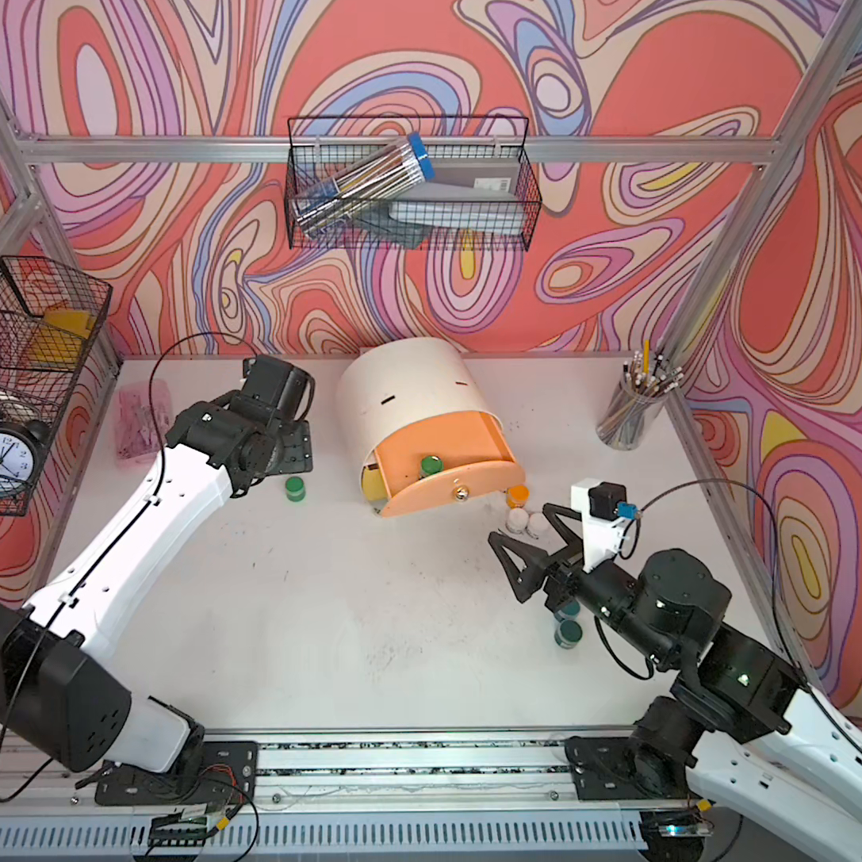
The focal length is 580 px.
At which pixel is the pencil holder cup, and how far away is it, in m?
(646, 381), 0.965 m
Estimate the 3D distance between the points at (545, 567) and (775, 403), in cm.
61.3
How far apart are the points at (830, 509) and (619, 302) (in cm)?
51.9
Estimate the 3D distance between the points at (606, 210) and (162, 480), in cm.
90.0
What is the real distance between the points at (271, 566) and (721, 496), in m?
0.822
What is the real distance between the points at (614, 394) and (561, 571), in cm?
53.4
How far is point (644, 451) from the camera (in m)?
1.082
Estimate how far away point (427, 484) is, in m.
0.758
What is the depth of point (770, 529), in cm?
96.9
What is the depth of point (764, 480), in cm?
97.5
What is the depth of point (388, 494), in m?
0.786
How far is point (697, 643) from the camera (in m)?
0.522
